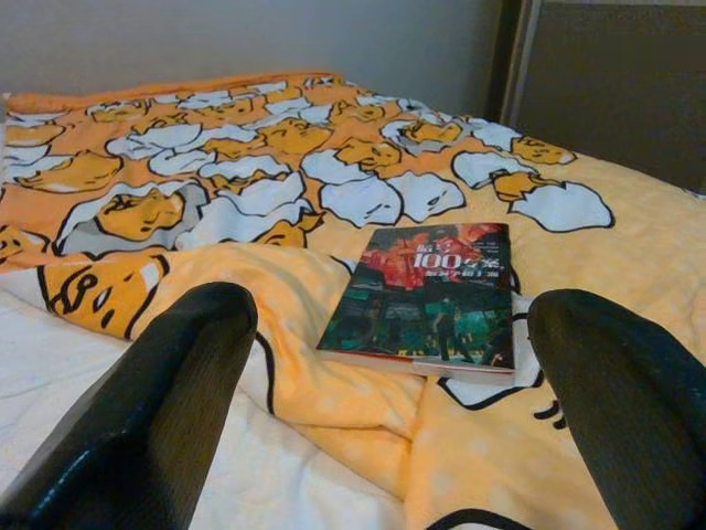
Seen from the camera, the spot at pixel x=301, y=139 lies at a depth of 78.2 centimetres.
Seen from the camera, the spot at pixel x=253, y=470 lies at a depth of 27.7 centimetres.
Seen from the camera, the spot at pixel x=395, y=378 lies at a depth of 30.2 centimetres.
